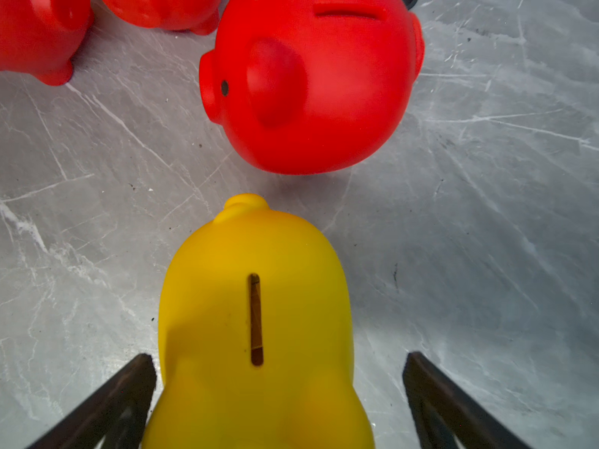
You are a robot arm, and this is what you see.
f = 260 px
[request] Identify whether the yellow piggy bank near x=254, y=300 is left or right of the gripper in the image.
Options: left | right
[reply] left
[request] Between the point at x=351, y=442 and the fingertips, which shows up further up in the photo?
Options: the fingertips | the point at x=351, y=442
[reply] the fingertips
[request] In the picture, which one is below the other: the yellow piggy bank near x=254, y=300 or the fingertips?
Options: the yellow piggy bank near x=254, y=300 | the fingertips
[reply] the fingertips
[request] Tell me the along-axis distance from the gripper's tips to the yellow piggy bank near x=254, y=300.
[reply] 1.2 centimeters
